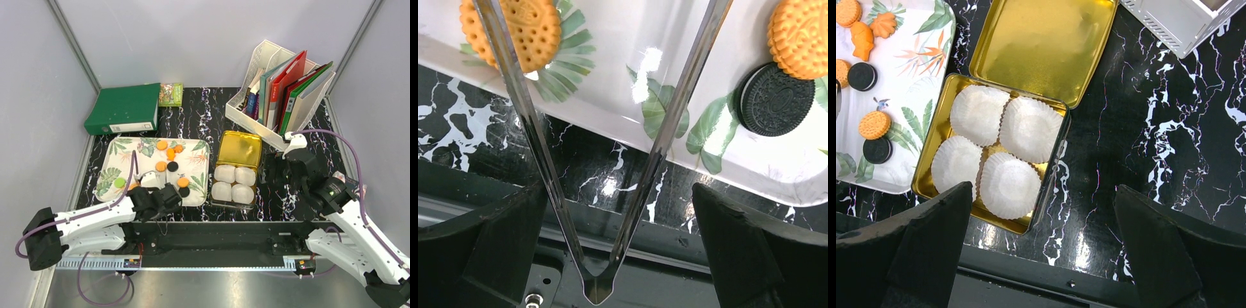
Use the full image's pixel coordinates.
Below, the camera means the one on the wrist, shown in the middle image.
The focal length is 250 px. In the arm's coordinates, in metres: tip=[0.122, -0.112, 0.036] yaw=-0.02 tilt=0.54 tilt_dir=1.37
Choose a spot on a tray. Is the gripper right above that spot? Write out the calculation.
Tray: pixel (610, 57)
Where the gripper would land: (616, 170)
Offset right in the image: about -0.004 m
Offset up in the image: about 0.073 m
Image right, in the arm's axes = (cos(yaw), sin(yaw)) = (cos(-0.02), sin(-0.02)) = (1.000, -0.020)
Image up, in the arm's axes = (-sin(yaw), cos(yaw)) = (0.020, 1.000)
Move = offset right * image right + offset up * image up = -0.004 * (1.000, -0.020) + 0.073 * (0.020, 1.000) = (-0.003, 0.073) m
Goal = tip + move = (0.122, -0.112) + (-0.003, 0.073) = (0.119, -0.039) m
Length of the move = sqrt((-0.003)^2 + 0.073^2) = 0.073 m
Lined up (within 0.02 m)? 0.073 >= 0.02, so no
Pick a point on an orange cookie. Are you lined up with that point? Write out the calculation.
Orange cookie: pixel (514, 26)
Where the gripper would land: (616, 170)
Offset right in the image: about -0.054 m
Offset up in the image: about 0.087 m
Image right, in the arm's axes = (cos(yaw), sin(yaw)) = (cos(-0.02), sin(-0.02)) = (1.000, -0.020)
Image up, in the arm's axes = (-sin(yaw), cos(yaw)) = (0.020, 1.000)
Move = offset right * image right + offset up * image up = -0.054 * (1.000, -0.020) + 0.087 * (0.020, 1.000) = (-0.052, 0.088) m
Goal = tip + move = (0.122, -0.112) + (-0.052, 0.088) = (0.070, -0.024) m
Length of the move = sqrt((-0.052)^2 + 0.088^2) = 0.102 m
Lined up (within 0.02 m)? 0.102 >= 0.02, so no
